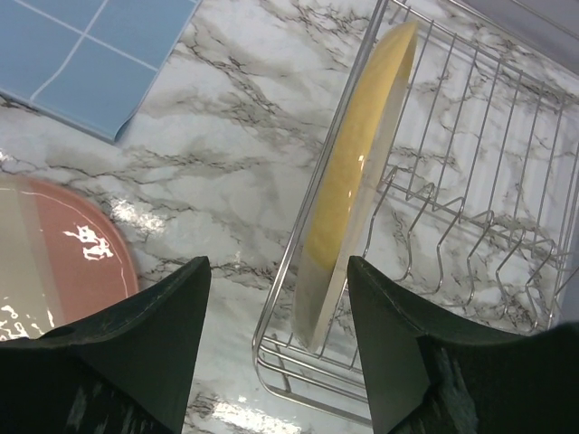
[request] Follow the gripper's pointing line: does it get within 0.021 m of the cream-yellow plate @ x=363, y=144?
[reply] No
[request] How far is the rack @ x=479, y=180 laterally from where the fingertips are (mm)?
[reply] 216 right
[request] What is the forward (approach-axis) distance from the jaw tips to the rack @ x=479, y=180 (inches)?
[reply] 7.9
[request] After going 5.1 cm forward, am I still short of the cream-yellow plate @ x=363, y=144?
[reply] No
